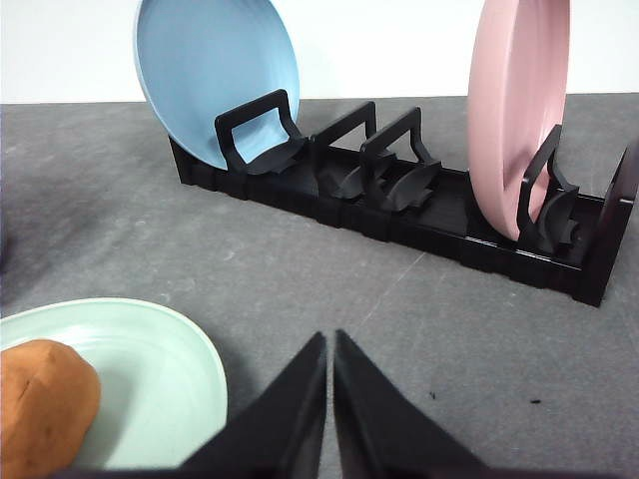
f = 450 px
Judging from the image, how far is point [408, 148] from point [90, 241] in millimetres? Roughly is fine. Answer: 345 millimeters
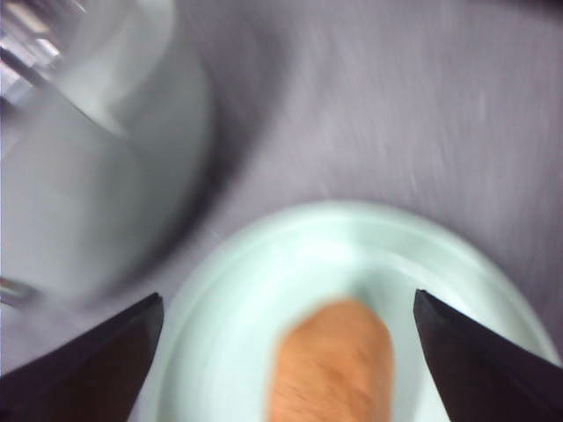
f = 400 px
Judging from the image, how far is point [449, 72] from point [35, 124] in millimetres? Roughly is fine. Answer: 241 millimeters
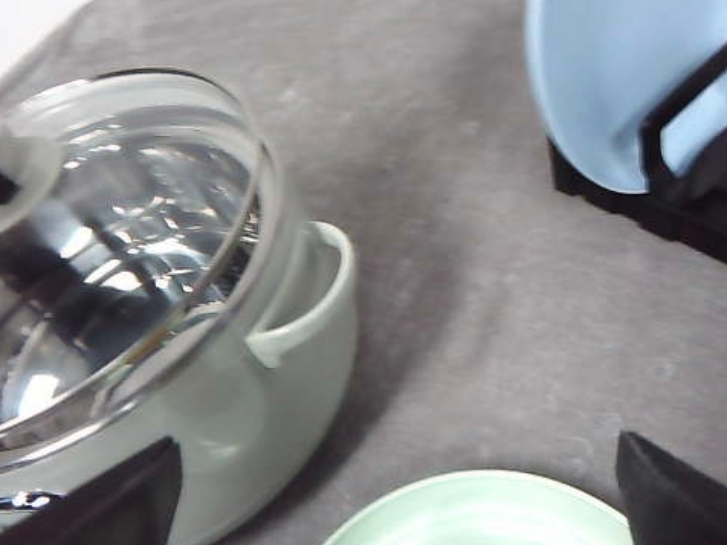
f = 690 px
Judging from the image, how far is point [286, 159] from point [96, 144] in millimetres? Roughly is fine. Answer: 194 millimeters
